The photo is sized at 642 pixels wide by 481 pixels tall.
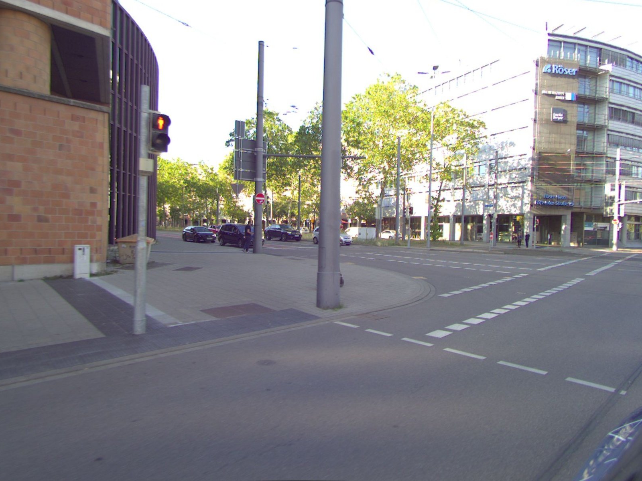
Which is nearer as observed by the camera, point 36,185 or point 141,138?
point 141,138

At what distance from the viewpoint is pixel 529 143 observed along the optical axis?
164ft

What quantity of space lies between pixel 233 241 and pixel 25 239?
19622 mm

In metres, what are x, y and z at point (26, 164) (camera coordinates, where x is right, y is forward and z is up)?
(-7.24, 9.40, 1.79)

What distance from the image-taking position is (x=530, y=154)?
163 feet

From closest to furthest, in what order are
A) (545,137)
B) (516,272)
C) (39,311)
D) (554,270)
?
(39,311), (516,272), (554,270), (545,137)

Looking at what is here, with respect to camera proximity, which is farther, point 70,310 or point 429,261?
point 429,261

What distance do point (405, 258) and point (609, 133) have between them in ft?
149

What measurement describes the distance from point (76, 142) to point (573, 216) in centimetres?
5497

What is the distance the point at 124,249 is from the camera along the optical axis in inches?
528

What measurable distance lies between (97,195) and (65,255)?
1.73 metres

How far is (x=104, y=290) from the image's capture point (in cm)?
848

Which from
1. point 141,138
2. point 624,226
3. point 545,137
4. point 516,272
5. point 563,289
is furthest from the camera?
point 624,226

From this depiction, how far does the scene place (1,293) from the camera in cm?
774

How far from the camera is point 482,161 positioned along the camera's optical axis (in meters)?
55.7

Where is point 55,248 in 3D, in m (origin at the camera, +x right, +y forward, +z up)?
(-6.84, 9.94, -0.19)

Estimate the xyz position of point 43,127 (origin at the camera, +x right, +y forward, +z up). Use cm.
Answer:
(-698, 966, 274)

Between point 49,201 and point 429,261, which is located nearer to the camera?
point 49,201

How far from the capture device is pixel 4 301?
7.04 metres

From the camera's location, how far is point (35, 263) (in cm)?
963

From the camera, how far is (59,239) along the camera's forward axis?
999 cm

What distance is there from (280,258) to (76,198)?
952 centimetres

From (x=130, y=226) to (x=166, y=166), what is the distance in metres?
51.5
